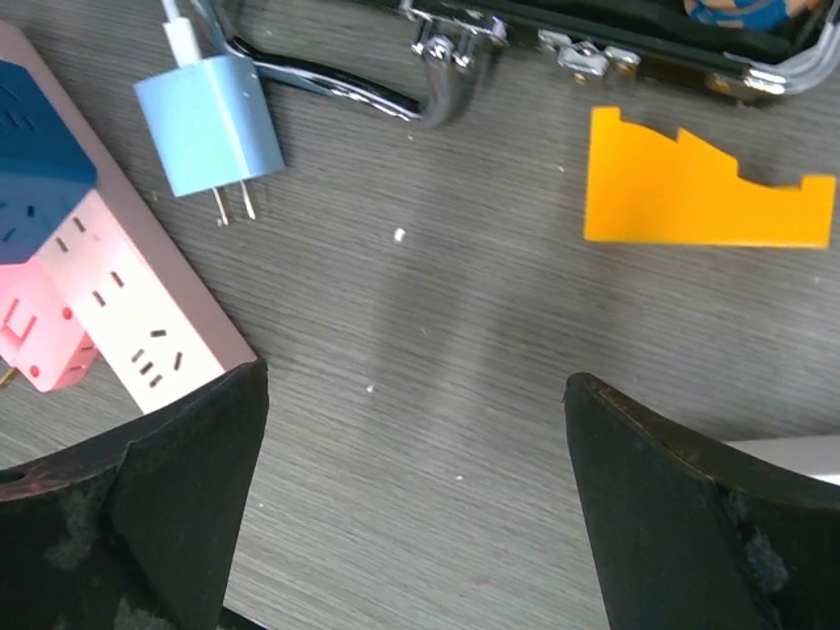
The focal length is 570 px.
<question>When the pink plug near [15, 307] is moved over to the orange block near [667, 196], does it end up farther from the camera or closer to it?</question>
<answer>Closer.</answer>
<question>Seen from the wrist camera, is moving the pink plug toward the orange block near [667, 196] a move to the right or to the left?</question>
<answer>Right.</answer>
<question>quick one: in the image, would the orange block near [667, 196] go down or up to get to the pink plug?</question>
<answer>Down.</answer>
